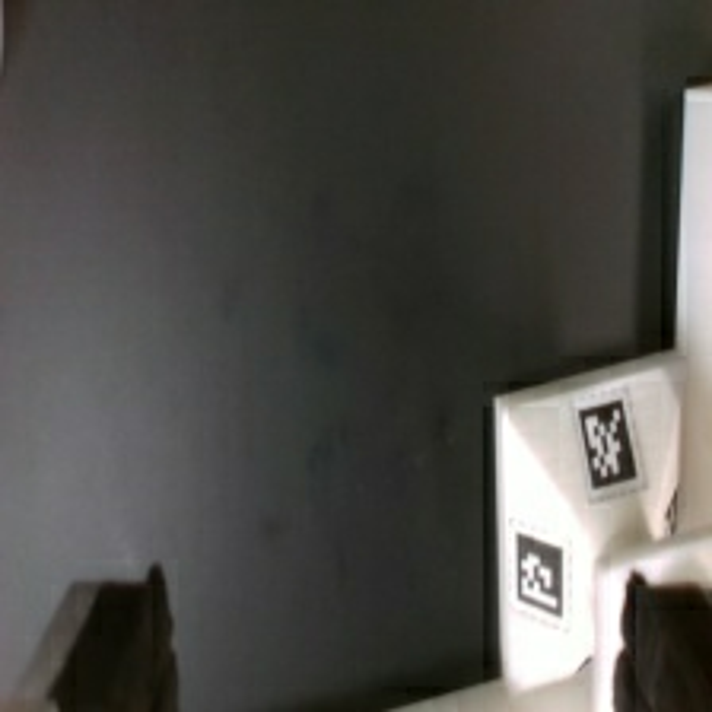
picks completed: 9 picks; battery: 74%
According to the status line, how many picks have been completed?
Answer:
9 picks have been completed.
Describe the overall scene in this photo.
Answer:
A mostly bare, dark surface fills the view, with white angular objects along the right and lower right. Black-and-white square patterned markers are fixed to one of the white pieces. Dark gripper fingers poke in at the two bottom corners.
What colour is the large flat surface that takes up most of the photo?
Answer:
It is dark grey.
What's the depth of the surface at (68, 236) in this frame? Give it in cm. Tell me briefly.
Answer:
About 19.6cm.
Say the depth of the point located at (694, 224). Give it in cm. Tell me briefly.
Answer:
That's 21.3cm.
